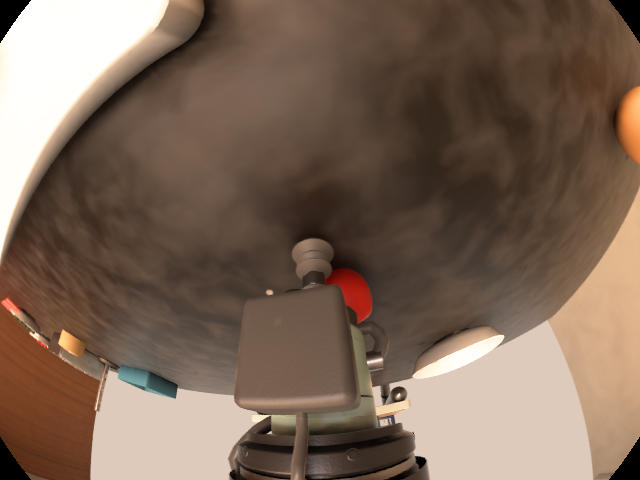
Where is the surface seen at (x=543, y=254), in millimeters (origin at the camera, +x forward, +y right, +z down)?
(177, 268, 17)

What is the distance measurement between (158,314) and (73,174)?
0.171 meters

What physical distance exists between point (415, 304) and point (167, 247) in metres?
0.220

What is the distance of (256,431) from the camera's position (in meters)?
0.062

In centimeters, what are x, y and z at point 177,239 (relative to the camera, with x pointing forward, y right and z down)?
(12.9, -9.4, 0.0)

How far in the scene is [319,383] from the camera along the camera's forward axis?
4.5 cm

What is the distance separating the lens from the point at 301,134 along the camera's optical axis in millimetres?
94

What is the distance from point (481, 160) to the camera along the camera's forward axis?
10.4 centimetres

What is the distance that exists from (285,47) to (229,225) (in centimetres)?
9.8

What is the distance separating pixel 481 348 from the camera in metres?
0.297

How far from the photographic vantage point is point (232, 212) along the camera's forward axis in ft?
0.392

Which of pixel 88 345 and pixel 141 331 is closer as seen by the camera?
pixel 141 331

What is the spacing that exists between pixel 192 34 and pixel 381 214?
131 millimetres

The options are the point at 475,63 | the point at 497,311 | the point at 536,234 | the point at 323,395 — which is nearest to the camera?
the point at 323,395

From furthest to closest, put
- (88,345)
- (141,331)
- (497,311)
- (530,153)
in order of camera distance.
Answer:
(88,345) → (497,311) → (141,331) → (530,153)

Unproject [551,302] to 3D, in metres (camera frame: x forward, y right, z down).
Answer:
(0.319, 0.549, 0.148)

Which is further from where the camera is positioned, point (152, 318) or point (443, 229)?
point (152, 318)

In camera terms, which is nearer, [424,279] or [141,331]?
[424,279]

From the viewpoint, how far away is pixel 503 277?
0.635ft

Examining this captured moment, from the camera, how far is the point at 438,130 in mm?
93

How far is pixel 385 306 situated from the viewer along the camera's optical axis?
0.199 meters

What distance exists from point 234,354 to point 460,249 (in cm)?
29.7

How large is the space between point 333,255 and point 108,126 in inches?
6.32
